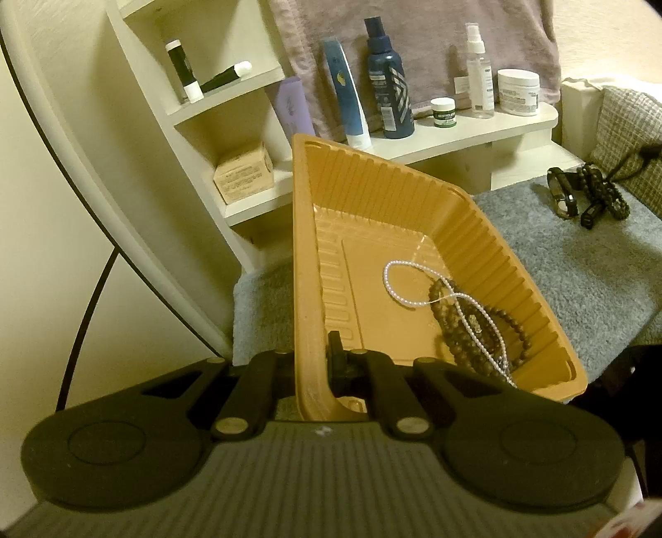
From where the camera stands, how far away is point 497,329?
9.17 inches

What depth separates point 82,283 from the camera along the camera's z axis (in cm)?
28.5

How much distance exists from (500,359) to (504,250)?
101mm

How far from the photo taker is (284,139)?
373 millimetres

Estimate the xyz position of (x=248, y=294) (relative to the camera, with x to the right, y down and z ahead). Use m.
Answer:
(-0.093, 0.038, 0.373)

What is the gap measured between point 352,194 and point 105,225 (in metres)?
0.336

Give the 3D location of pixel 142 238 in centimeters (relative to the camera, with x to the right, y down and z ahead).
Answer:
(-28.5, -4.1, 42.4)

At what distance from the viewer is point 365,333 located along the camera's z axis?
0.214 meters

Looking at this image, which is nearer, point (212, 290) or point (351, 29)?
point (351, 29)

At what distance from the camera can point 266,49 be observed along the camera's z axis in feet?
0.972

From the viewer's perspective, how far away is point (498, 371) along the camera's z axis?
0.206m

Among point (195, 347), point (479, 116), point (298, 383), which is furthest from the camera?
point (195, 347)

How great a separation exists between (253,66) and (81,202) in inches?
11.15

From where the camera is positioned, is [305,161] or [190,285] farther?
[190,285]

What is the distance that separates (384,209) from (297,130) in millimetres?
129

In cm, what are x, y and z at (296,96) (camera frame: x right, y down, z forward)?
(-2.8, -17.6, 29.0)

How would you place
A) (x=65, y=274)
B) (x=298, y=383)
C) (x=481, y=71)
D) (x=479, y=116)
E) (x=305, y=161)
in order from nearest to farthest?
(x=298, y=383), (x=305, y=161), (x=65, y=274), (x=481, y=71), (x=479, y=116)

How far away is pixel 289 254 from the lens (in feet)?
1.334

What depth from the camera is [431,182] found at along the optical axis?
0.319 m

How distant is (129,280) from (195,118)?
0.242 meters

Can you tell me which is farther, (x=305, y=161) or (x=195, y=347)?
(x=195, y=347)

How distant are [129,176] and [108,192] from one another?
4.2 cm

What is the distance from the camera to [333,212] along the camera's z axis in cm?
31.2
